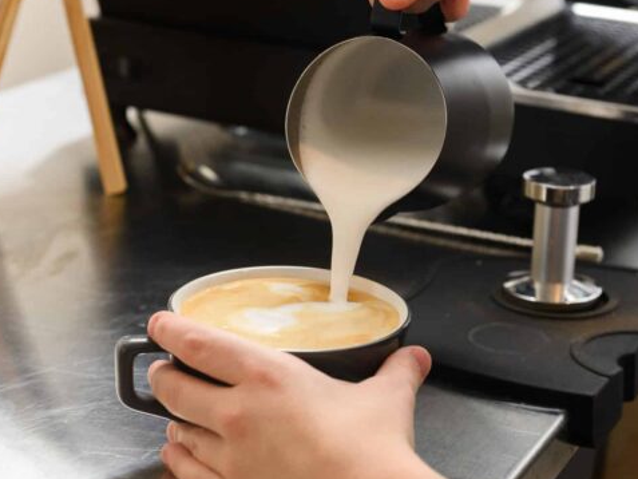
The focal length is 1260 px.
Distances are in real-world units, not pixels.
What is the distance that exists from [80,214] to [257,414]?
0.62 meters

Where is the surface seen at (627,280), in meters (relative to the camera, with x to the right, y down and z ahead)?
(0.28, 0.04, 1.11)

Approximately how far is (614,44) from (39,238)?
2.37 feet

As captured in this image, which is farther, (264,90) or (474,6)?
(474,6)

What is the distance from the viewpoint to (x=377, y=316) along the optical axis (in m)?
0.86

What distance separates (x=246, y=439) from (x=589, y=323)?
1.30 ft

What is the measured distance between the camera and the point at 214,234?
4.12ft

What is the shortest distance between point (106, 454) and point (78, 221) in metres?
0.49

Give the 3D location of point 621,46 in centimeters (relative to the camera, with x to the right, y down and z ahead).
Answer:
(36, -23, 150)

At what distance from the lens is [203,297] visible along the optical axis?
0.86 meters

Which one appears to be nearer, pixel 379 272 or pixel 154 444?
pixel 154 444

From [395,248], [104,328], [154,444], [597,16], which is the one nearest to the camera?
[154,444]

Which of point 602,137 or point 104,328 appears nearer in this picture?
point 104,328

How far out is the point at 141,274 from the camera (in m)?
1.15

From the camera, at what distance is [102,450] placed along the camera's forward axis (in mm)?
840

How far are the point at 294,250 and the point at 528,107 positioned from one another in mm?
274

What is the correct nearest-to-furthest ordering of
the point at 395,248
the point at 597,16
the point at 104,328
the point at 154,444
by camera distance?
the point at 154,444
the point at 104,328
the point at 395,248
the point at 597,16

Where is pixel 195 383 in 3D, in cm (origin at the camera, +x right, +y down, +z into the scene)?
(-8, 9, 77)

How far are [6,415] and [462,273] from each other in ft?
1.43

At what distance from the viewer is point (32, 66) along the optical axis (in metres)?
2.46

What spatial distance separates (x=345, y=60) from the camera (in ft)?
3.20

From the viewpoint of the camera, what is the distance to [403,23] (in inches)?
37.7

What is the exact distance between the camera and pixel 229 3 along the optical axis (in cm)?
133
